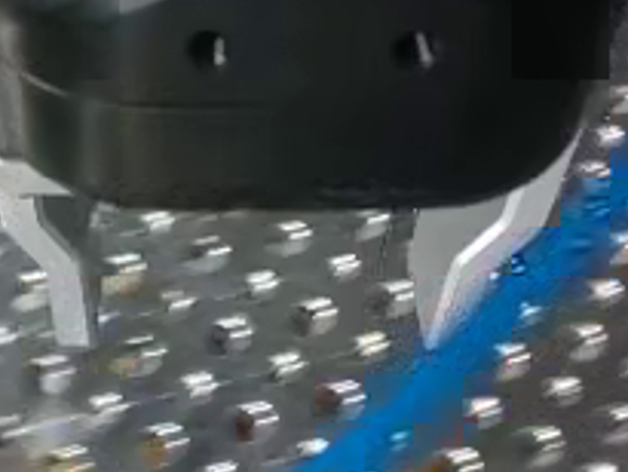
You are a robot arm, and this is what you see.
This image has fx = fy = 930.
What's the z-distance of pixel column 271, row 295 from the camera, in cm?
Around 21.0 centimetres.

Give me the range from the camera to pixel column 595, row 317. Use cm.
Around 22.8 centimetres.

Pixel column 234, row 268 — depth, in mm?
Around 212 millimetres.

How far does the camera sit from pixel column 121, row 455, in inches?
Around 7.3 inches.

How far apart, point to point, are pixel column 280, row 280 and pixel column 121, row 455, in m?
Around 0.054 metres.

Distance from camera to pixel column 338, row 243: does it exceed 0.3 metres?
No.

